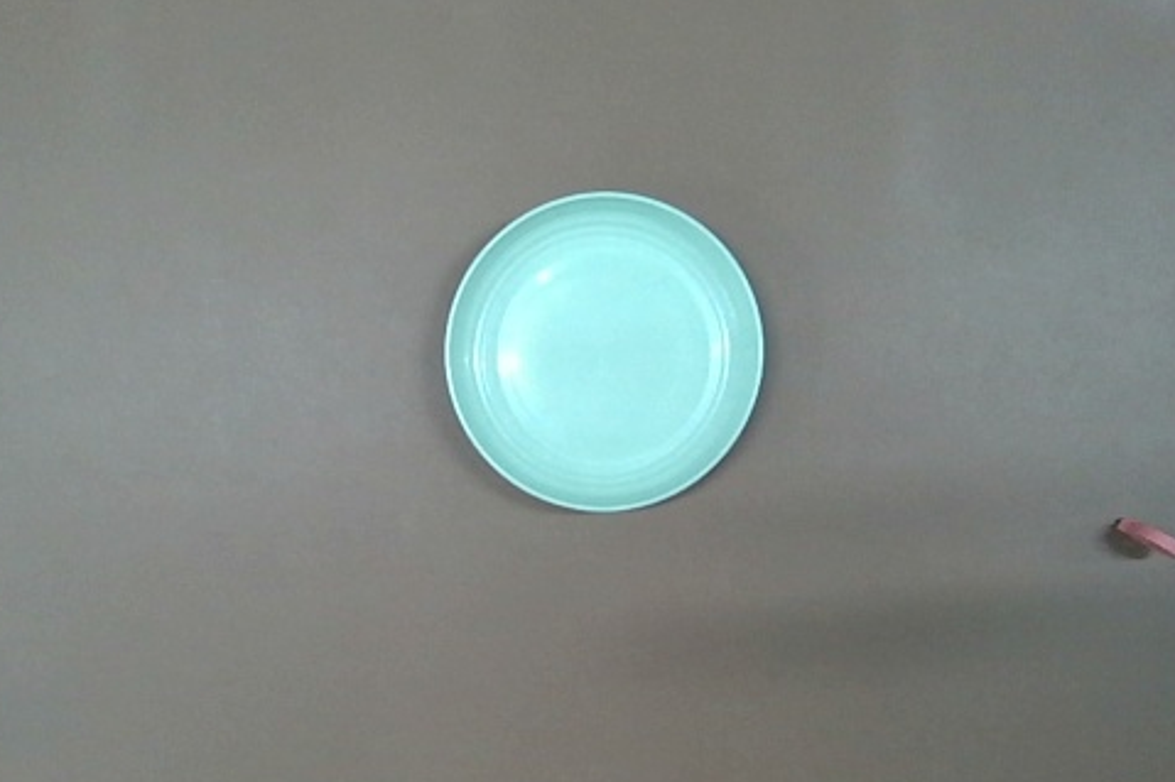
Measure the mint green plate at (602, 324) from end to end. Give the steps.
Actual size ≈ 19.9 cm
Endpoints: (603, 194), (603, 511)
Size in the image = 511 − 194 = 317 px
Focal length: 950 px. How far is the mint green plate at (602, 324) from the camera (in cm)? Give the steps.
Depth = focal length × actual size / size in the image = 950 × 19.9 / 317 = 59.6 cm
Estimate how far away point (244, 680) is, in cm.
64.8
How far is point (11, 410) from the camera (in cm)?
63.7
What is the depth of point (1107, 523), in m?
0.625
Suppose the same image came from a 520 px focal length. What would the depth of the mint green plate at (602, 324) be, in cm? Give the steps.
Depth = focal length × actual size / size in the image = 520 × 19.9 / 317 = 32.6 cm
